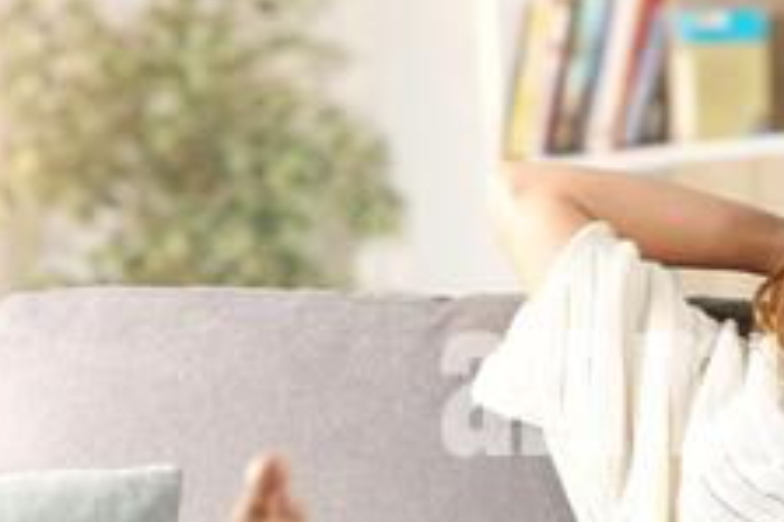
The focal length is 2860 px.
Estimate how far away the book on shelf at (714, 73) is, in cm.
468.0
